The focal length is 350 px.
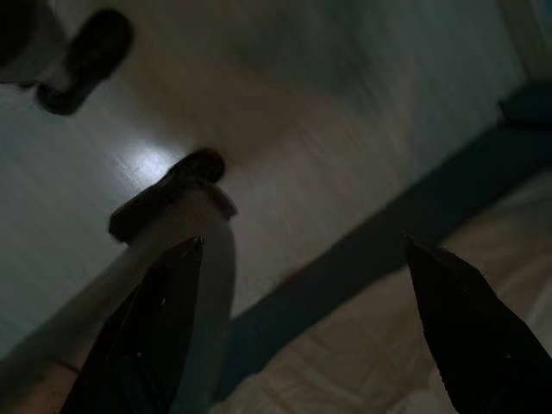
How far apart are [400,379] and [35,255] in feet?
2.002

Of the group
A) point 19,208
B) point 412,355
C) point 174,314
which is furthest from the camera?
point 19,208

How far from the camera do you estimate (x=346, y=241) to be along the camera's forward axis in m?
0.684

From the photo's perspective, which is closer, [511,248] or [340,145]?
[511,248]

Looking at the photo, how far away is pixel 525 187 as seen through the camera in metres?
0.498

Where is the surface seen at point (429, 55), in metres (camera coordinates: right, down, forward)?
(0.276, -0.264, 0.624)

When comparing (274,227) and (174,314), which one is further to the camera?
(274,227)

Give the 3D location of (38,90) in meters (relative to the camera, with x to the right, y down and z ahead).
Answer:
(-0.361, -0.171, 0.532)

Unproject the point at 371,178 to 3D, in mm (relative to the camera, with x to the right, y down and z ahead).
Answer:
(182, -47, 664)

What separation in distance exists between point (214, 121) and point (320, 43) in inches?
8.71

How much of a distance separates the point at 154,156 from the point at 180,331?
55.3 cm

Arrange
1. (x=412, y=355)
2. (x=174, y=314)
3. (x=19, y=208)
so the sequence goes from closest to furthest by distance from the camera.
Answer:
1. (x=174, y=314)
2. (x=412, y=355)
3. (x=19, y=208)

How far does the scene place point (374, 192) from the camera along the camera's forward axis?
2.206ft

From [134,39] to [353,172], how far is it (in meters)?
0.430

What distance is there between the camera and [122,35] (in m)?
0.538

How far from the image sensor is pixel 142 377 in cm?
7.2

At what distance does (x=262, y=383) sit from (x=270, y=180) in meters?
0.331

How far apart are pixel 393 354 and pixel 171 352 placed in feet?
1.335

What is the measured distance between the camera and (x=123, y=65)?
21.96 inches

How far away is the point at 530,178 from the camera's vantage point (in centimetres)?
51.3

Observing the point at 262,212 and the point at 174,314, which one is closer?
the point at 174,314

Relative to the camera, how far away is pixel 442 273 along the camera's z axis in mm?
90

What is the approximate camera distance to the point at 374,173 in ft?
2.176
